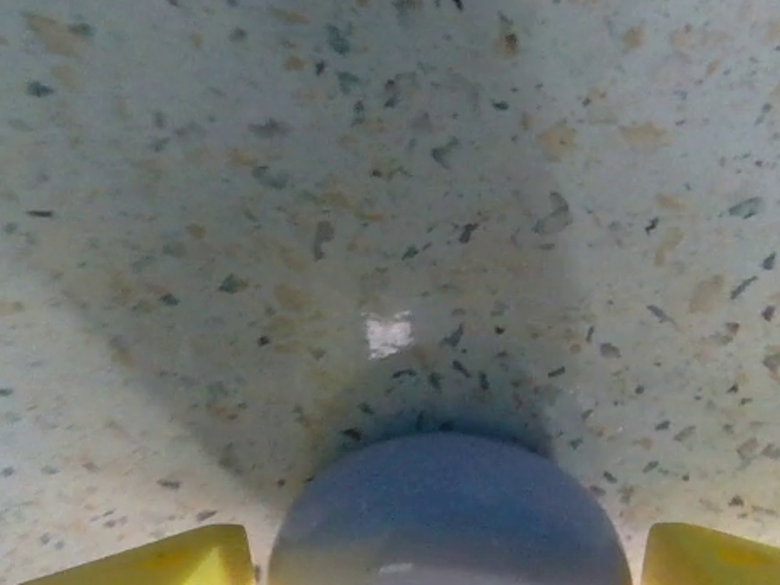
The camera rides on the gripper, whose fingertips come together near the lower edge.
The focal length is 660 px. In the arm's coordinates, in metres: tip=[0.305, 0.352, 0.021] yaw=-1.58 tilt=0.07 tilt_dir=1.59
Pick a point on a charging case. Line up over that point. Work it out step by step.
Charging case: at (451, 584)
Going straight down, the gripper lands at: (446, 557)
Error right in the picture ≈ 0.001 m
Error up in the picture ≈ 0.010 m, after correcting for the viewing angle (in raw pixels, the point is below the landing spot)
Picture right, in the arm's axes = (cos(yaw), sin(yaw)) = (cos(-1.58), sin(-1.58)) = (-0.009, -1.000)
Picture up, in the arm's axes = (-sin(yaw), cos(yaw)) = (1.000, -0.009)
Move = error right × picture right + error up × picture up = 0.001 × (-0.009, -1.000) + 0.010 × (1.000, -0.009) = (0.010, -0.001) m
Goal = tip + move = (0.305, 0.352) + (0.010, -0.001) = (0.315, 0.351) m
Length of the move = √(0.010² + (-0.001)²) = 0.010 m
Lined up to begin with (within 0.02 m)? 0.010 < 0.02, so yes
